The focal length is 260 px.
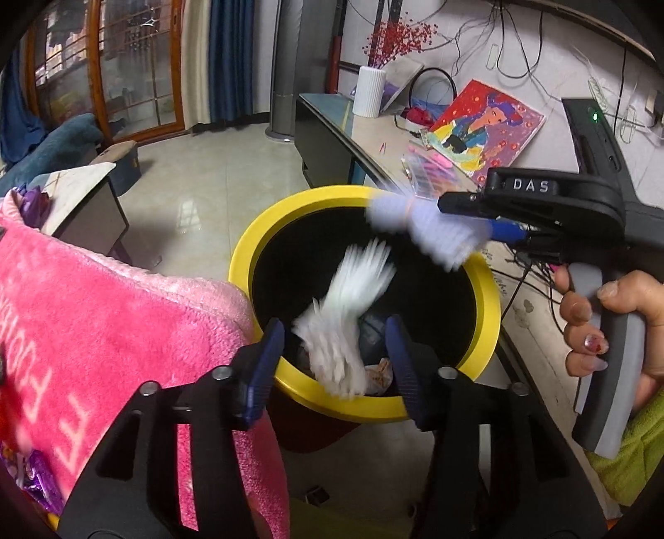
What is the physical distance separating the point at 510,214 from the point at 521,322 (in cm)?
28.2

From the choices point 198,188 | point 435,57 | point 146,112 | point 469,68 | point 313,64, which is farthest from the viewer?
point 146,112

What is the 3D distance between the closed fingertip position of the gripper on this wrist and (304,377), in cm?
6.1

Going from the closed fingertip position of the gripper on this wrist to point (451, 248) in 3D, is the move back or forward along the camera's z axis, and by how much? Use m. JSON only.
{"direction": "forward", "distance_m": 0.055}

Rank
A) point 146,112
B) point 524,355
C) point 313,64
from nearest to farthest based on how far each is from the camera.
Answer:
1. point 524,355
2. point 313,64
3. point 146,112

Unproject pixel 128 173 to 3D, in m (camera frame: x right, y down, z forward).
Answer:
(-1.178, -0.527, 1.069)

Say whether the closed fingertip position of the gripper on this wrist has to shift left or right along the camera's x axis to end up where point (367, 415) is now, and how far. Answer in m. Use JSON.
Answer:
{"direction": "right", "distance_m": 0.025}

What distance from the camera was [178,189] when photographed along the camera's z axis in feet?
3.736

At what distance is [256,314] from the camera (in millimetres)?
210

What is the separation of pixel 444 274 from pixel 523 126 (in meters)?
0.552

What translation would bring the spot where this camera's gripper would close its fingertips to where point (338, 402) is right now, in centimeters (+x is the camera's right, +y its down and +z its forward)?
(0.5, 5.9, 2.5)

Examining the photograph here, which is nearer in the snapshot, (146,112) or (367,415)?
(367,415)

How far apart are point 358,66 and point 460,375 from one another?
166.4 cm

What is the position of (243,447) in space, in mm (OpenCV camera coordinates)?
(-46, 95, 102)

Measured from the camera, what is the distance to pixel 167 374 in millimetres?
107

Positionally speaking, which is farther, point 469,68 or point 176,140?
point 176,140

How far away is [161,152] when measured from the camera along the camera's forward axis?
4.692 feet

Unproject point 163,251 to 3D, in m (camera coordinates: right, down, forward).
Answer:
(-0.671, -0.052, 0.865)

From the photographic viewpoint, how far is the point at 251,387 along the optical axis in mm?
72

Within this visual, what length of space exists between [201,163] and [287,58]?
0.855 m

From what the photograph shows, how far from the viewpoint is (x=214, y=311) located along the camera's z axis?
14.2 centimetres

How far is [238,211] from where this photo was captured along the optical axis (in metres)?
1.070

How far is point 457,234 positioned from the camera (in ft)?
0.624

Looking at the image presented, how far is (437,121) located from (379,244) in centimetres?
62.2

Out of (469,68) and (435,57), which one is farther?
(435,57)

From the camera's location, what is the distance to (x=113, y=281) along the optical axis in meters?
0.136

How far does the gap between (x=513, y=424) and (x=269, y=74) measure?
215.8 cm
